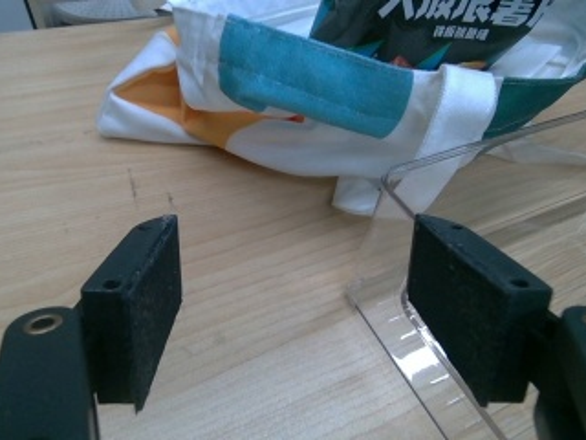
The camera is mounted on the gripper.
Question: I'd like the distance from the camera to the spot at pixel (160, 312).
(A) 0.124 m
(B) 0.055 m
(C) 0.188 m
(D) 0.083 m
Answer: D

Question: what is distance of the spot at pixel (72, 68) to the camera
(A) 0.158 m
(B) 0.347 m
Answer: B

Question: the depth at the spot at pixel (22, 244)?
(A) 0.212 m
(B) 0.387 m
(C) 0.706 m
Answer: A

